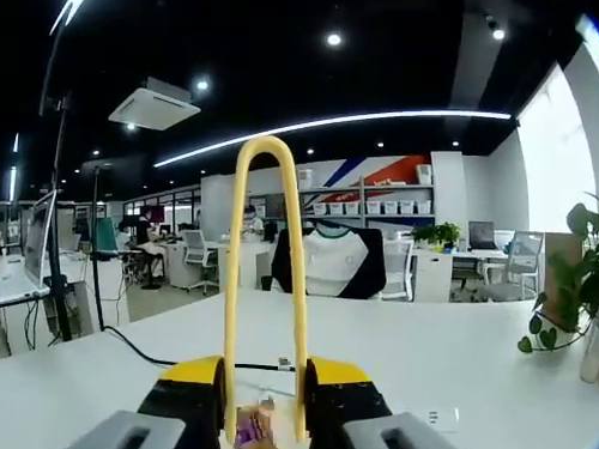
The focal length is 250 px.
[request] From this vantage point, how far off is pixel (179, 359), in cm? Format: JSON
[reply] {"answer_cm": 39}
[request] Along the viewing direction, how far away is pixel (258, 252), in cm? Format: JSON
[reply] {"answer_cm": 362}
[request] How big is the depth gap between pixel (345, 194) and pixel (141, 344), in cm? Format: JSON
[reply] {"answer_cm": 452}
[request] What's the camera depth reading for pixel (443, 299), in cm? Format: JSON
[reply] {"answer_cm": 219}
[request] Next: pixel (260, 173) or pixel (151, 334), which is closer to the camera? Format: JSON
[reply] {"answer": "pixel (151, 334)"}
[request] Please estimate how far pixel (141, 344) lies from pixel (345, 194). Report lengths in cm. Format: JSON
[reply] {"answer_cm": 477}
